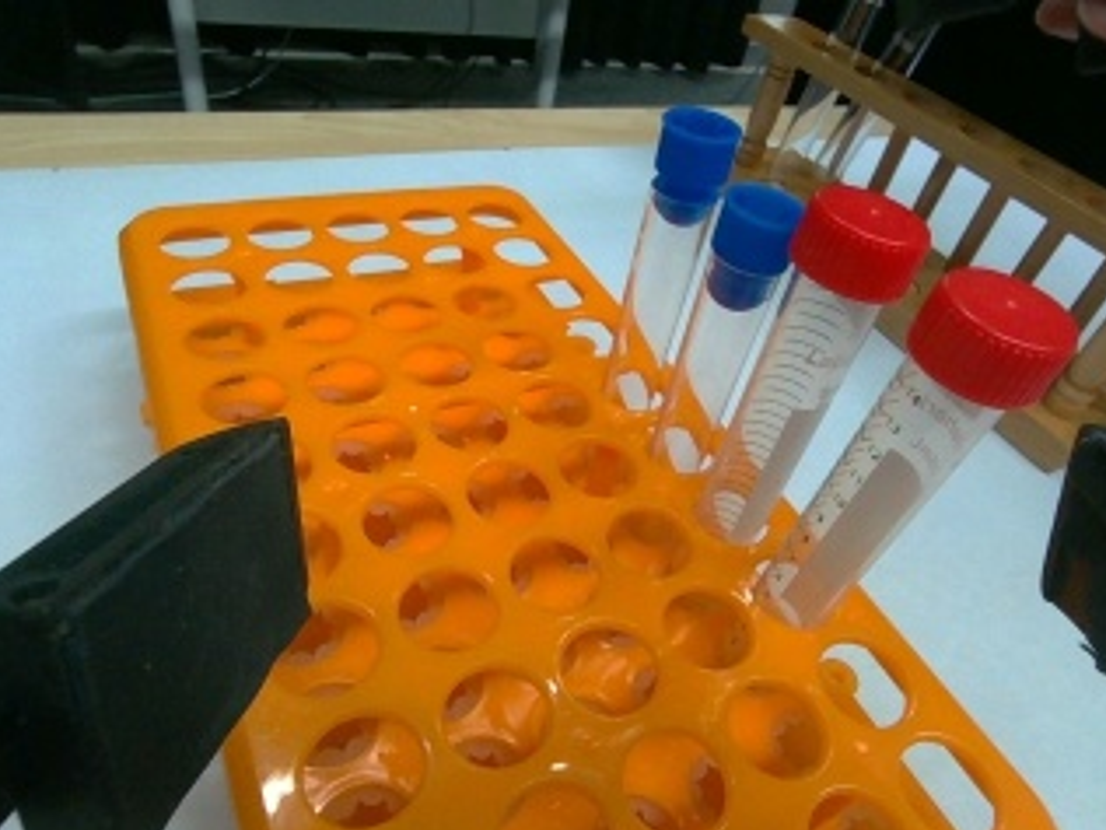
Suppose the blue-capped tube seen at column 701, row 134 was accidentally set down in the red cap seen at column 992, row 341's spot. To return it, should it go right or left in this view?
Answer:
left
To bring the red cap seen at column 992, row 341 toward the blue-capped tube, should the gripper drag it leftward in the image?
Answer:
yes
